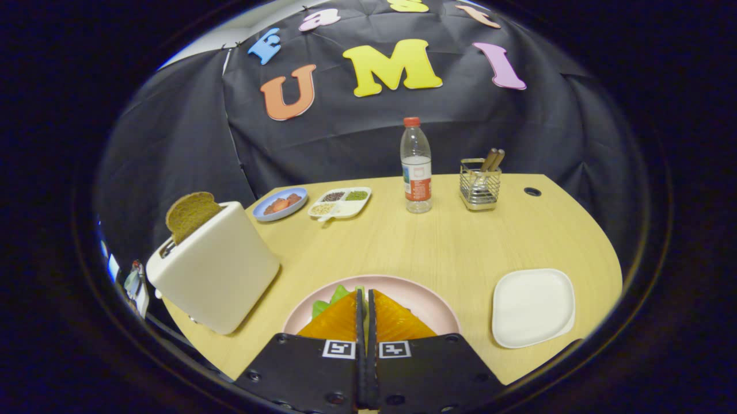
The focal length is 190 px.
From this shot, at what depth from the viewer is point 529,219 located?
0.308 m

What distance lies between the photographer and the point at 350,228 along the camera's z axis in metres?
0.412

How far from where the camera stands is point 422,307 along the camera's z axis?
0.190 metres

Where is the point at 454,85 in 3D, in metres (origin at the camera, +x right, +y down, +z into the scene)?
(0.313, -0.564, 0.506)

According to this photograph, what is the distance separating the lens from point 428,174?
36.9 centimetres

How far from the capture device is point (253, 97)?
64.1 cm

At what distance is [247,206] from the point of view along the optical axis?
2.980ft

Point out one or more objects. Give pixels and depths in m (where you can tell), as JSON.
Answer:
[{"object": "pink plate", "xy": [429, 305], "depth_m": 0.187}, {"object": "white toaster", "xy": [221, 270]}, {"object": "brown bread slice", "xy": [190, 214]}, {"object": "tabletop", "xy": [415, 241], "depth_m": 0.336}]

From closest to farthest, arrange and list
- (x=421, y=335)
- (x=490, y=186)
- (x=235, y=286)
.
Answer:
1. (x=421, y=335)
2. (x=235, y=286)
3. (x=490, y=186)

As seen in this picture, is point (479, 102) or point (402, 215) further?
point (479, 102)

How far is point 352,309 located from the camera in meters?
0.108

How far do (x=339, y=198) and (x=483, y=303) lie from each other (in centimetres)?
46.8

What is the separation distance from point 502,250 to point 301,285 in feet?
1.166

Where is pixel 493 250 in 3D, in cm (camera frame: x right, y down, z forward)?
(21.0, 8.0, 26.9)

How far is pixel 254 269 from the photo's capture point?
0.241 m

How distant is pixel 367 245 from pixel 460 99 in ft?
2.301

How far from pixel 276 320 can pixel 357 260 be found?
7.41 inches

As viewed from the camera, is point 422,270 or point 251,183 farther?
point 251,183
